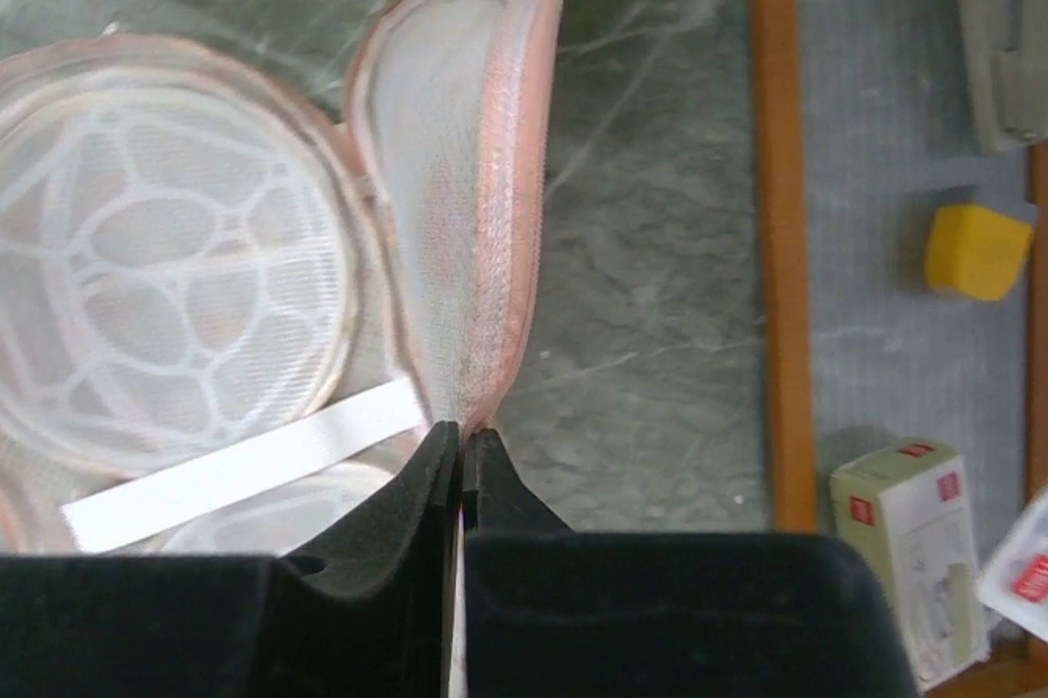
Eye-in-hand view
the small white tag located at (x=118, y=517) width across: 0.021 meters
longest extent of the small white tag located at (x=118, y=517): 0.142 meters
